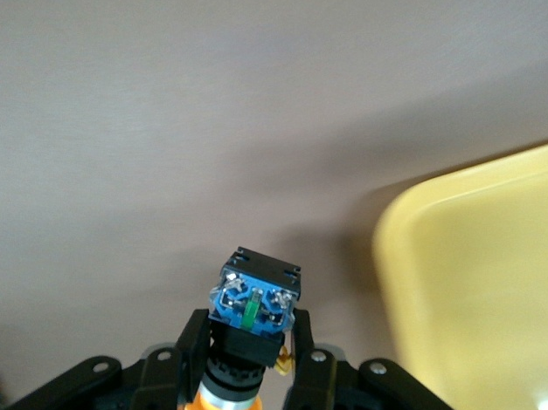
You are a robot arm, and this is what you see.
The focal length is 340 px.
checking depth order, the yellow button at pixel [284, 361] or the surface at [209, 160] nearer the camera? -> The yellow button at pixel [284, 361] is the nearer one.
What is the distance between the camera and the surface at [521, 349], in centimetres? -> Its depth is about 23.4 centimetres.
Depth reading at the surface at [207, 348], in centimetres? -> 15.0 centimetres.
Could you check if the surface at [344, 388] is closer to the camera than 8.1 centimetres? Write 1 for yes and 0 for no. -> 0
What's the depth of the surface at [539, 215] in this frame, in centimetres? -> That's 21.4 centimetres.
